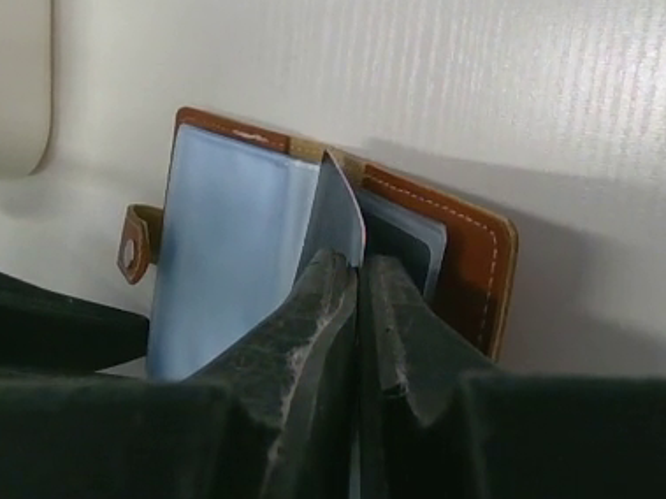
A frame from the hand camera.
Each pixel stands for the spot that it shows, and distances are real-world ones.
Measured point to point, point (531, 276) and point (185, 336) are 11.1 centimeters apart.
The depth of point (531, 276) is 15.9 centimeters.
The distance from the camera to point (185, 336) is 21.8 centimeters.
